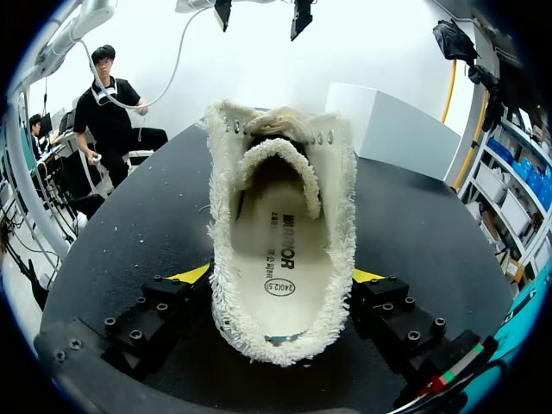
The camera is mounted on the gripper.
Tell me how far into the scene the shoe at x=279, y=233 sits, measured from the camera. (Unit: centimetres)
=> It's roughly 12.4 cm from the lens.
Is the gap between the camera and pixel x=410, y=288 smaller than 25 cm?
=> Yes.
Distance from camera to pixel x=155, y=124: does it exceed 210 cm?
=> No.
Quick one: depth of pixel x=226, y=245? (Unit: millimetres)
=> About 81 mm.
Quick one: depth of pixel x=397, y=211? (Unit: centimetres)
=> Estimated at 20.0 cm.
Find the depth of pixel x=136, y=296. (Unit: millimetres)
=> Pixel x=136, y=296 sits about 90 mm away.
